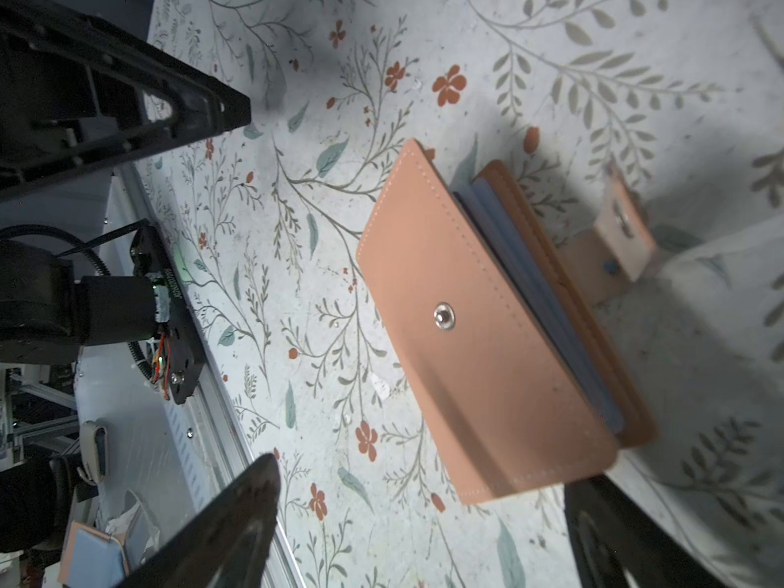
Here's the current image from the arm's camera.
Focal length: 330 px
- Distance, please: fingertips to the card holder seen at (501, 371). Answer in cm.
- 3.5 centimeters.
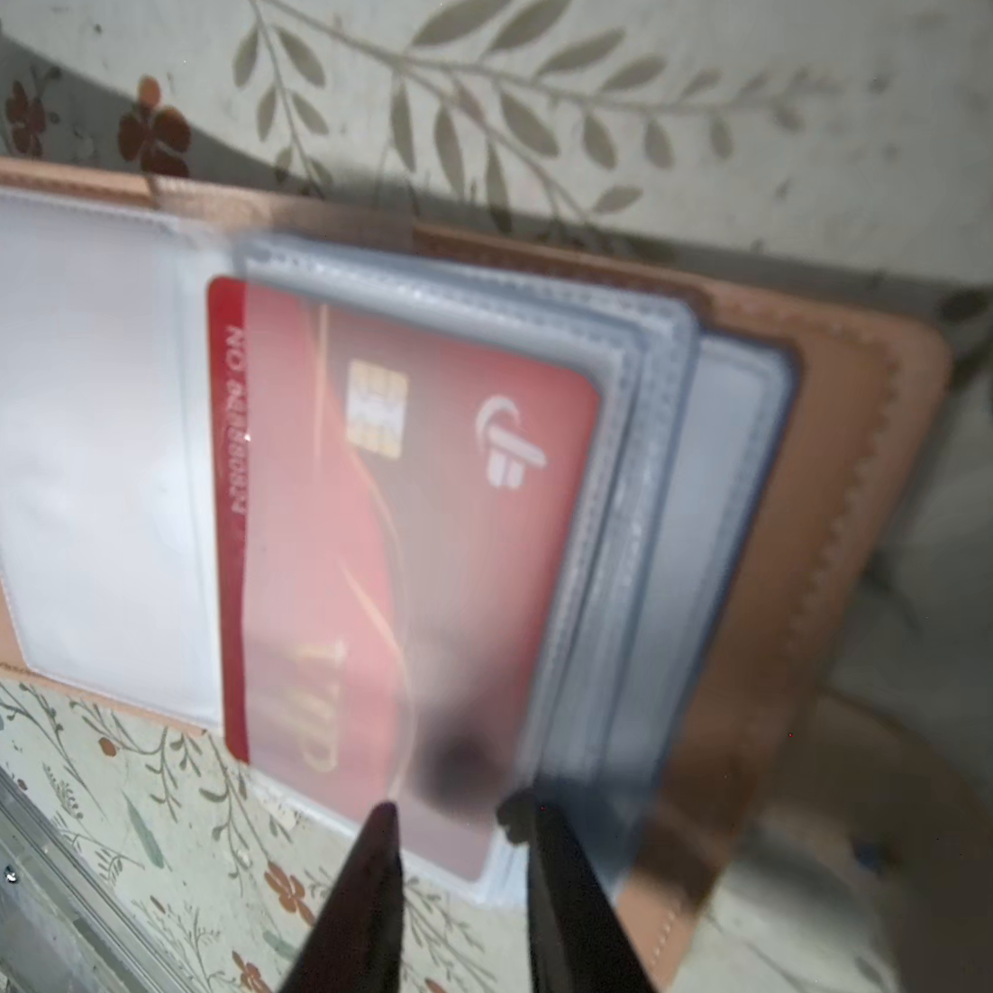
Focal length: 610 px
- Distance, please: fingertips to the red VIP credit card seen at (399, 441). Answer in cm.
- 6.1 centimeters.
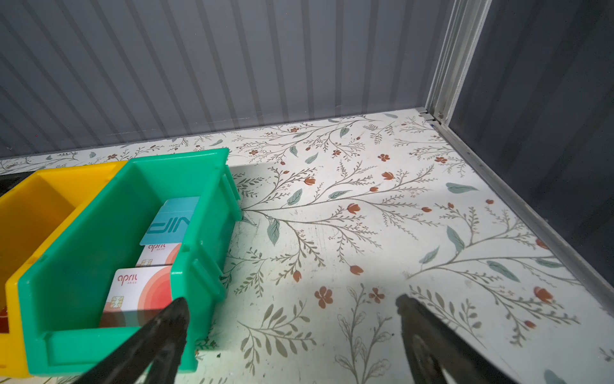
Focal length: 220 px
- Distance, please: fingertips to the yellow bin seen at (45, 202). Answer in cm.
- 34.2 centimeters.
